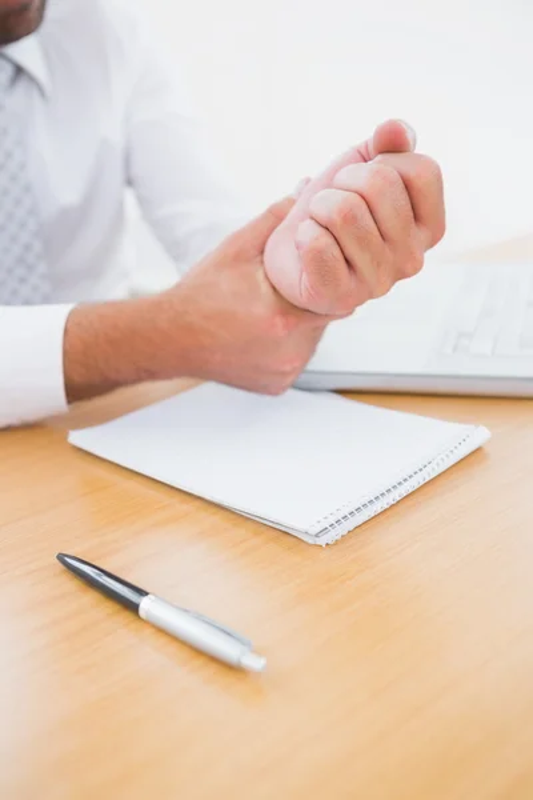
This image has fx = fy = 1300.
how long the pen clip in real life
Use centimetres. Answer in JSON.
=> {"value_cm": 3.9}
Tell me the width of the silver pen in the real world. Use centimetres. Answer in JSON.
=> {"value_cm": 1.3}
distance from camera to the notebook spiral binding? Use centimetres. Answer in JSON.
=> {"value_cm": 76.9}
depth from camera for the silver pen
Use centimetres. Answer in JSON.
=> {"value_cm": 66.6}
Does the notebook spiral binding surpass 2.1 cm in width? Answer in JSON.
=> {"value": false}
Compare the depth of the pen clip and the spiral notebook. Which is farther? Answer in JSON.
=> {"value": "spiral notebook"}
